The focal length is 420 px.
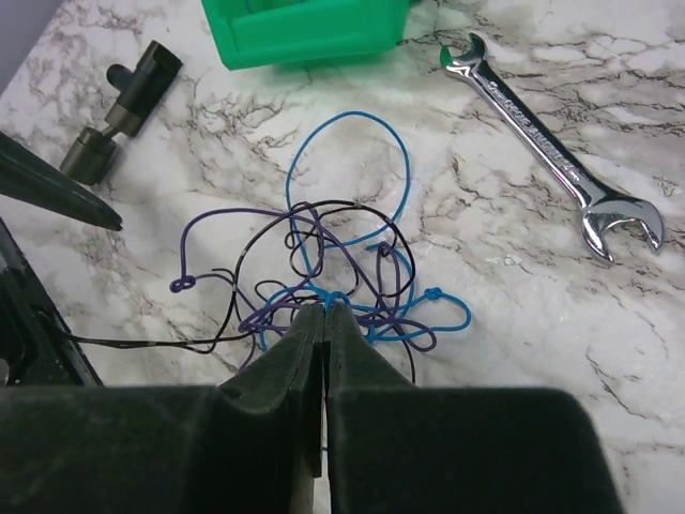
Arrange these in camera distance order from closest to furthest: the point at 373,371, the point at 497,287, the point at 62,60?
1. the point at 373,371
2. the point at 497,287
3. the point at 62,60

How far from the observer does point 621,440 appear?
159 mm

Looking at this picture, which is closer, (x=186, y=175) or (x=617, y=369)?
(x=617, y=369)

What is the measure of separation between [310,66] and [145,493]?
291 millimetres

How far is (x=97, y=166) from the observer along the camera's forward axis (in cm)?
33.7

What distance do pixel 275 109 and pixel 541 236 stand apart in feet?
0.622

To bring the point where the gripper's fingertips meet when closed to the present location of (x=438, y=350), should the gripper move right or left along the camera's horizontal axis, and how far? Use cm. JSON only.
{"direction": "right", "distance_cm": 5.0}

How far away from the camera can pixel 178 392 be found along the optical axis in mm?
34

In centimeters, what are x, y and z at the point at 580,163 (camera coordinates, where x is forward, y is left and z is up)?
(18.8, -10.6, 4.3)

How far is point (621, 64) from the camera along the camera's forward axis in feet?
0.642

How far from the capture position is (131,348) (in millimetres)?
285

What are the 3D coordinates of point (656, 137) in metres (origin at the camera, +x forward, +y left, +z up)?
(0.181, -0.136, 0.053)

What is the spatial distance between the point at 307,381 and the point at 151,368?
22.9 centimetres

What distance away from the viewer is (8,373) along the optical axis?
32.2 centimetres

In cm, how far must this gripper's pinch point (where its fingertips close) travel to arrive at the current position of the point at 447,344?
7.4

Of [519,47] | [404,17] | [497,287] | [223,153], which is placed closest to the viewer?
[497,287]

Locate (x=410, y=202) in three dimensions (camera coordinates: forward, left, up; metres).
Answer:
(0.224, -0.035, 0.030)

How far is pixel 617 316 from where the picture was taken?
0.558ft

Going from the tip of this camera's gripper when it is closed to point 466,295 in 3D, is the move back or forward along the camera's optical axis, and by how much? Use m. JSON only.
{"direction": "forward", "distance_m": 0.050}

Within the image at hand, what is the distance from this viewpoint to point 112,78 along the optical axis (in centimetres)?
35.2

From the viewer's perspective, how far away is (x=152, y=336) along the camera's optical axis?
27.9 centimetres

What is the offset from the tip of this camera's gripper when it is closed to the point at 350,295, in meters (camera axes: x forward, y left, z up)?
(0.075, -0.009, 0.001)

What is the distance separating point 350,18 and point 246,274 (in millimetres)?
155

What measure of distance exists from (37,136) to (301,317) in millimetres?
441

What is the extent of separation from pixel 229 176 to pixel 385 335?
0.518ft

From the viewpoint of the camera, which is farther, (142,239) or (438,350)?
(142,239)

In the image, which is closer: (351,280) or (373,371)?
(373,371)
